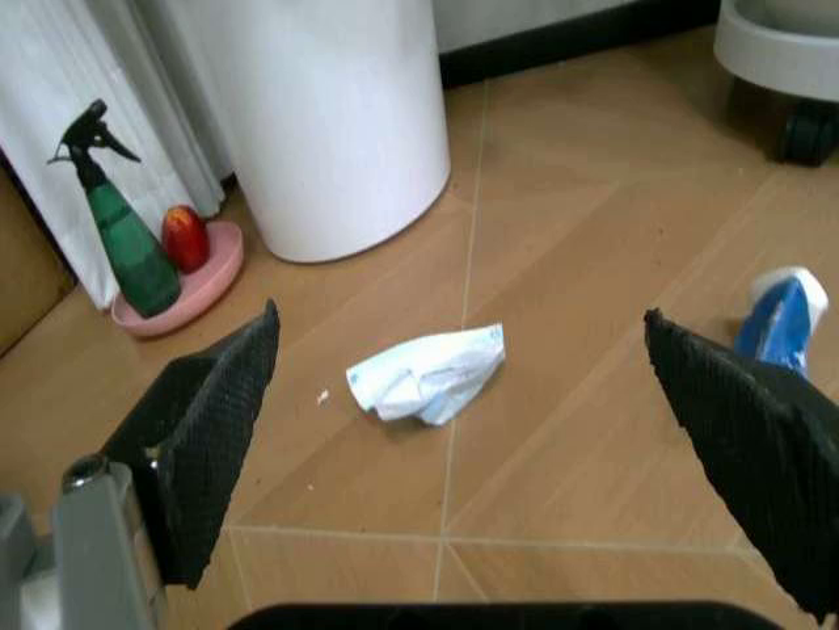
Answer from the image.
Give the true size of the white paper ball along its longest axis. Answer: 144 millimetres
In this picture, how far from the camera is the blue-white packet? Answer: 323 millimetres
